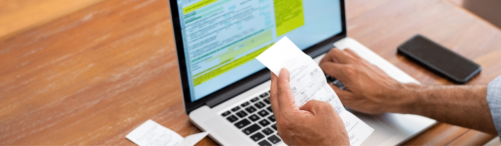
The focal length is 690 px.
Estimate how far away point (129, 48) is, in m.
1.235
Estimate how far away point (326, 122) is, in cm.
87.9
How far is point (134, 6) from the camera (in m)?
1.353
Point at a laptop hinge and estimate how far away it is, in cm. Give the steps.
Pixel: (238, 90)
Edge pixels: (207, 105), (270, 74)
Size in pixels = sqrt((270 - 207)**2 + (105 - 74)**2) = 70 px
Actual size ~ 11.2 cm
Distance = focal length * actual size / size in pixels = 690 * 11.2 / 70 = 110.4 cm
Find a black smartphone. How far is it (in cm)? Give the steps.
Pixel: (439, 59)
Edge pixels: (401, 44), (475, 74)
Size in pixels = sqrt((475 - 401)**2 + (74 - 44)**2) = 80 px
Actual size ~ 13.5 cm
Distance = focal length * actual size / size in pixels = 690 * 13.5 / 80 = 116.4 cm
